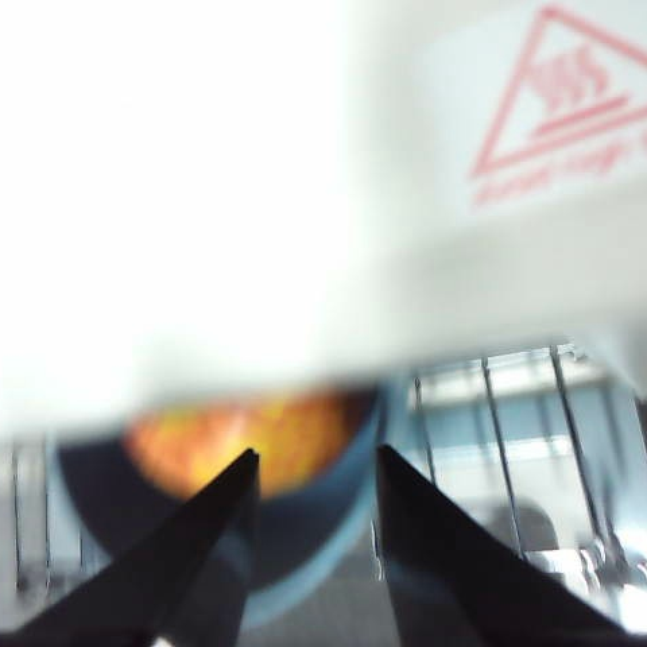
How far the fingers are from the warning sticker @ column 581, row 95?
Around 8.8 centimeters to the warning sticker @ column 581, row 95.

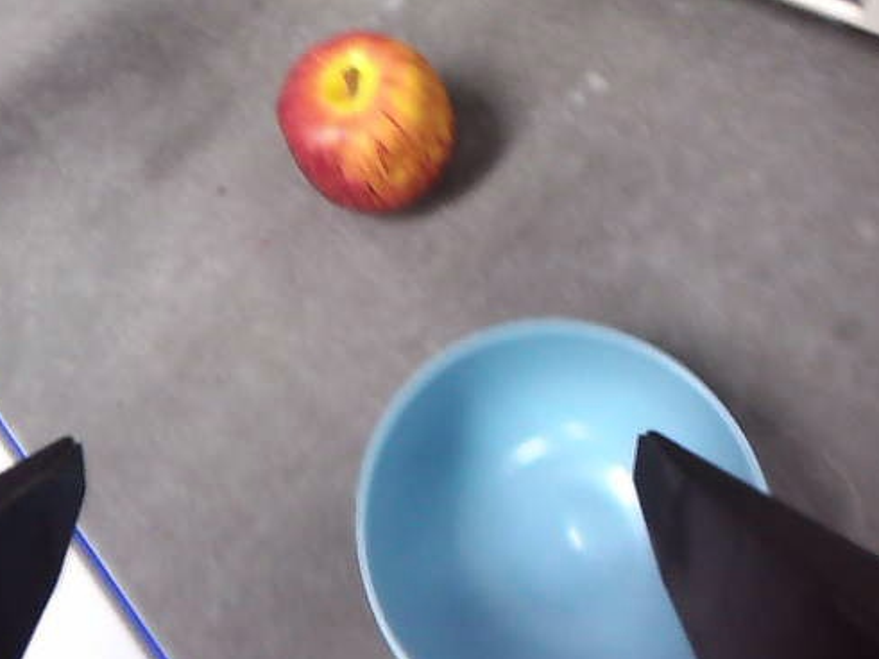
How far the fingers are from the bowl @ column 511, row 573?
Around 18.6 centimeters to the bowl @ column 511, row 573.

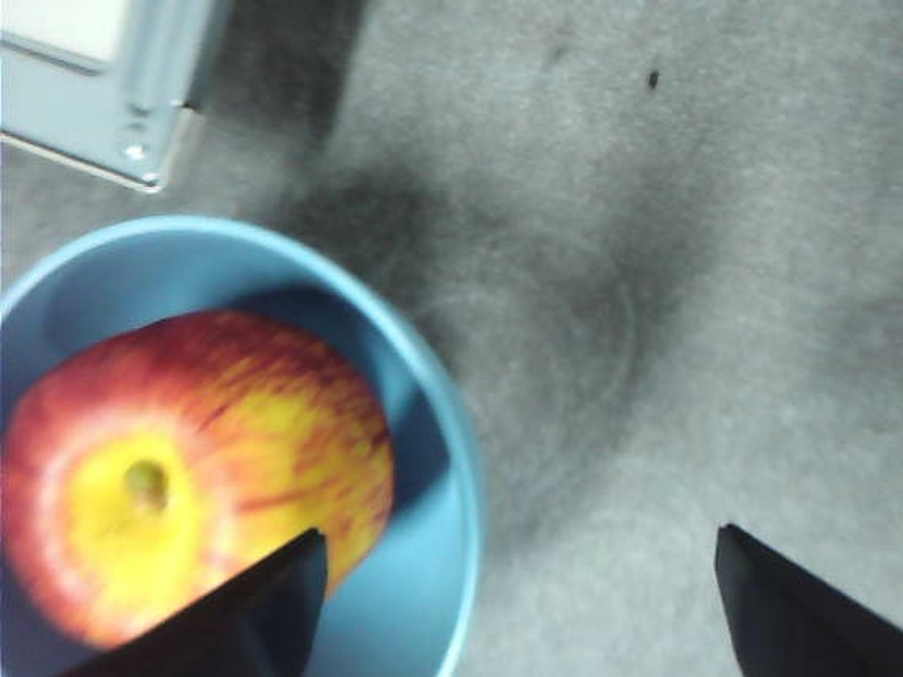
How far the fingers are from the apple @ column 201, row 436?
Around 6.3 centimeters to the apple @ column 201, row 436.

